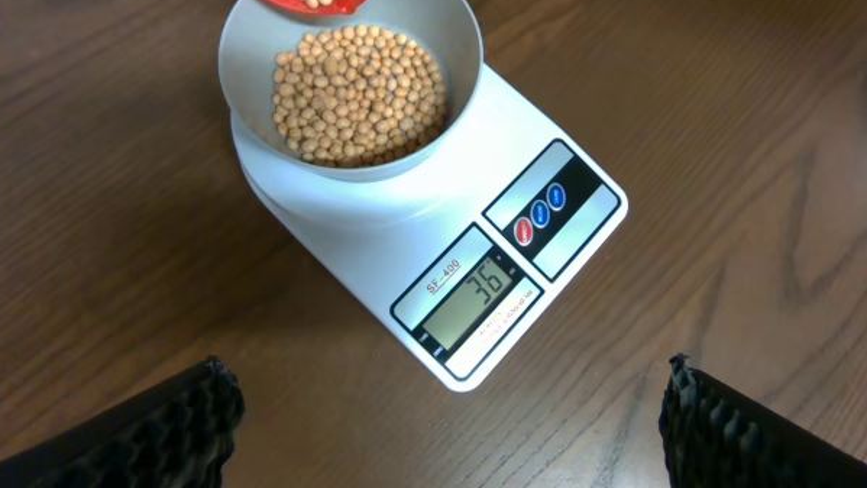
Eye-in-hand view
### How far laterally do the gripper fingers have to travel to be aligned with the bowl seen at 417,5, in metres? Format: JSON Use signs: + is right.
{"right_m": -0.020}

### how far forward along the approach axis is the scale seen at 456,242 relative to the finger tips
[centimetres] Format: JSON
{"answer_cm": 15.7}

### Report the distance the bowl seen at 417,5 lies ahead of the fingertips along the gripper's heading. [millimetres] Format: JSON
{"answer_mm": 202}

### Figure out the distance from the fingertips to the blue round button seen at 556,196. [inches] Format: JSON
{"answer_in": 7.6}

